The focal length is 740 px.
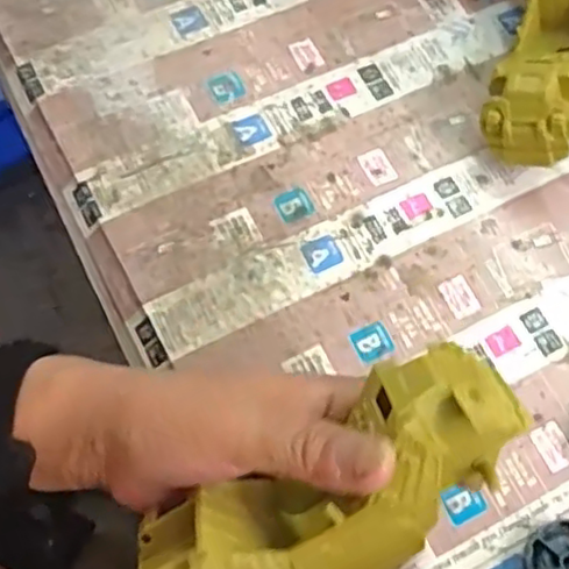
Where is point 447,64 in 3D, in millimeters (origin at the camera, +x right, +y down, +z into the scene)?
(106, -141, 476)

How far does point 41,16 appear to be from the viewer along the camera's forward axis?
1.714 feet

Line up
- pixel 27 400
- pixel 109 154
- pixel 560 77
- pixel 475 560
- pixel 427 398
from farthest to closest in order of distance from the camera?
pixel 109 154 → pixel 560 77 → pixel 475 560 → pixel 27 400 → pixel 427 398

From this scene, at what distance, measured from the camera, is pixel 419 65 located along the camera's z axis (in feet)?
1.567

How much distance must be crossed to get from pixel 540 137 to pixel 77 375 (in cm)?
26.5

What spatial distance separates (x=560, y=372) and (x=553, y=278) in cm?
5.6

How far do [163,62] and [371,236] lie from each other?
0.599 ft

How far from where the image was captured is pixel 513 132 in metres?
0.404

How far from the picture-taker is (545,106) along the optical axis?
390 millimetres

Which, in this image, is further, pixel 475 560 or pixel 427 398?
pixel 475 560

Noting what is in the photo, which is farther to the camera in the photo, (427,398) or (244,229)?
(244,229)

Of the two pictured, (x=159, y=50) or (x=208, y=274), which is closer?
(x=208, y=274)

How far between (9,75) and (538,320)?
0.360 meters

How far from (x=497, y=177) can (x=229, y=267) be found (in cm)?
16.5

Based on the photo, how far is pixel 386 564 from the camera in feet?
0.887

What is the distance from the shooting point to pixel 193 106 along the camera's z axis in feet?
1.572

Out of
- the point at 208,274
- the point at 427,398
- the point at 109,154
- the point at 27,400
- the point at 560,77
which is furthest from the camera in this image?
the point at 109,154

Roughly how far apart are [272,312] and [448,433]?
0.564ft

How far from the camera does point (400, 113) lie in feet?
1.514

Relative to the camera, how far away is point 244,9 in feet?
1.675

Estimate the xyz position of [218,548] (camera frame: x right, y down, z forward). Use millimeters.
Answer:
(-23, 95, 270)

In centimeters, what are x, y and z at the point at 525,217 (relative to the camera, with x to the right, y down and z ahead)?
(14.1, -3.9, 42.2)

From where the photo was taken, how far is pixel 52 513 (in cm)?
34.3
